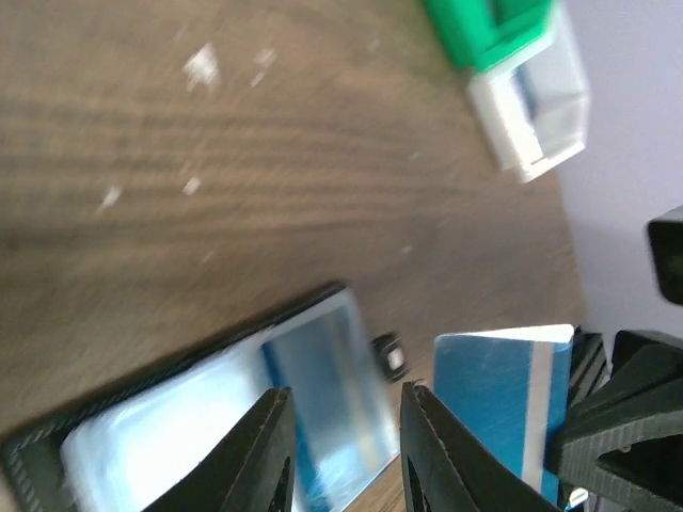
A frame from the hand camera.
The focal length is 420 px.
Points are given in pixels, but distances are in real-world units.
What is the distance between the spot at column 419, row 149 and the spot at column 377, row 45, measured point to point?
Roughly 8.3 centimetres in a straight line.
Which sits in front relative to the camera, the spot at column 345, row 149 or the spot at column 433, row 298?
That would be the spot at column 345, row 149.
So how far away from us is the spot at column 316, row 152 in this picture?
It's 23.6 centimetres away.
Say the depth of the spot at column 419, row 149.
32.9 centimetres or so.
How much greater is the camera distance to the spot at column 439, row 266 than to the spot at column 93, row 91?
The spot at column 439, row 266 sits 17.0 centimetres further back.
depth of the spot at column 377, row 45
Approximately 30.7 centimetres.
